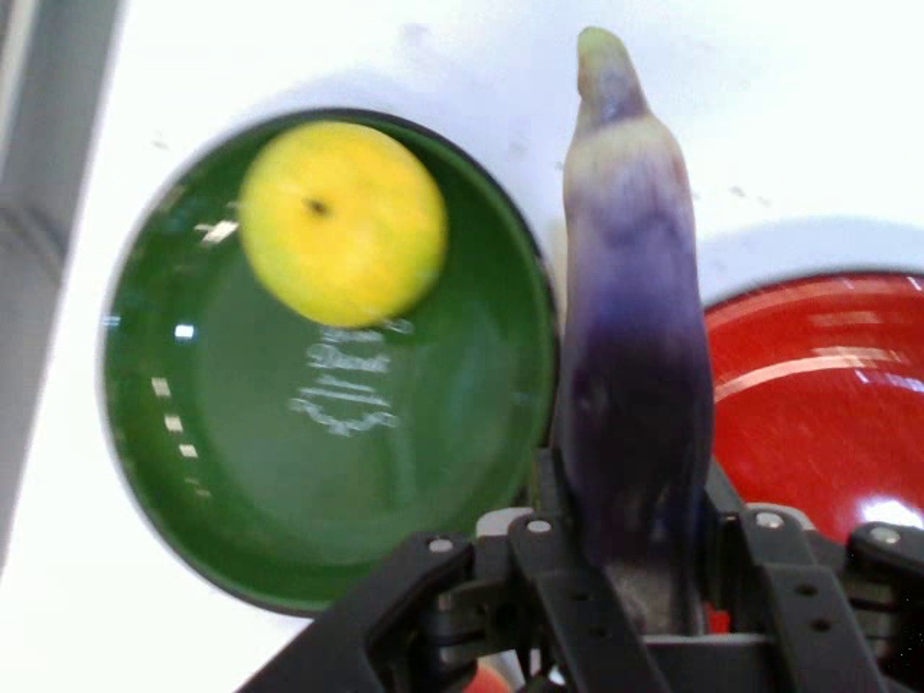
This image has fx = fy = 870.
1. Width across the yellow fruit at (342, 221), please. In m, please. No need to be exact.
Roughly 0.09 metres.
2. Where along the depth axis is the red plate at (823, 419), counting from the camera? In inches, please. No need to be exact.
I'd estimate 14 inches.
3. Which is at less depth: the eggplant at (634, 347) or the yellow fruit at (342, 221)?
The eggplant is closer to the camera.
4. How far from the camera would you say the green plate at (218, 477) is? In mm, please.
I'd estimate 422 millimetres.
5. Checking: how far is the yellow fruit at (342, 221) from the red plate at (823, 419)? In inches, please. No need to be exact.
About 8 inches, straight-line.
